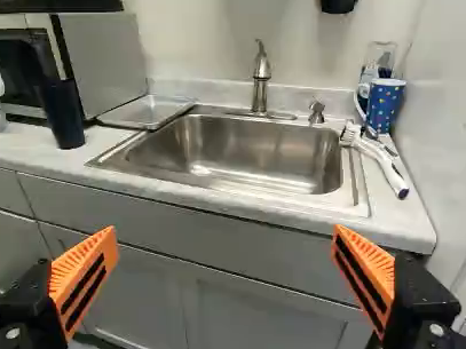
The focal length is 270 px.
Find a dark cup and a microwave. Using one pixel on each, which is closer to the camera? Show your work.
Dark cup: pixel (60, 97), depth: about 65.6 cm
Microwave: pixel (93, 50), depth: about 82.5 cm
Compare the depths: 65.6 < 82.5
Closer to the camera: dark cup
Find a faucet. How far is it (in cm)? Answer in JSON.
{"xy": [261, 73], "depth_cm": 89.9}
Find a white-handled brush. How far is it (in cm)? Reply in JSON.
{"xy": [350, 137], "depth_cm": 71.2}
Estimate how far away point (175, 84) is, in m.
1.05
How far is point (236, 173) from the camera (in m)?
0.94
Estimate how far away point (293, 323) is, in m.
0.62
